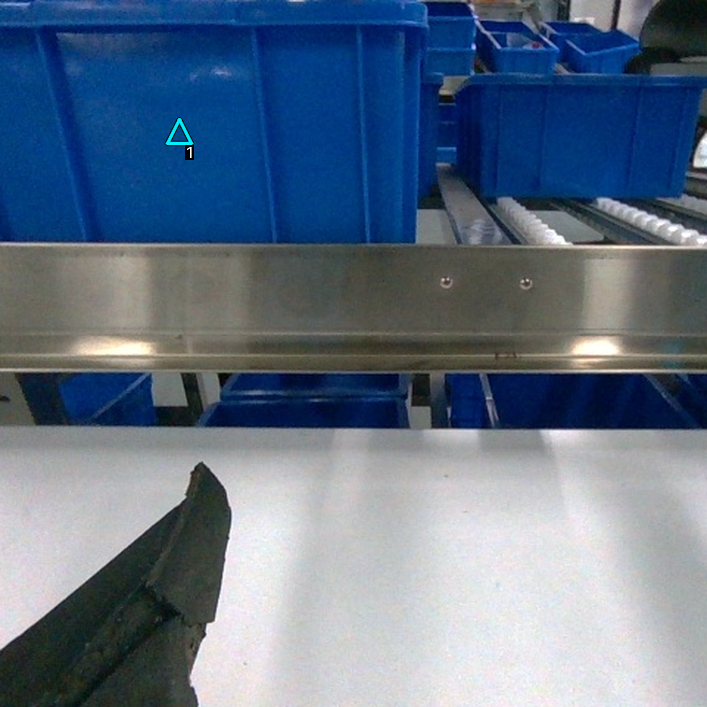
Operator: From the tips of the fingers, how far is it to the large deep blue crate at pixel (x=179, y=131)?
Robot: ~15.3 inches
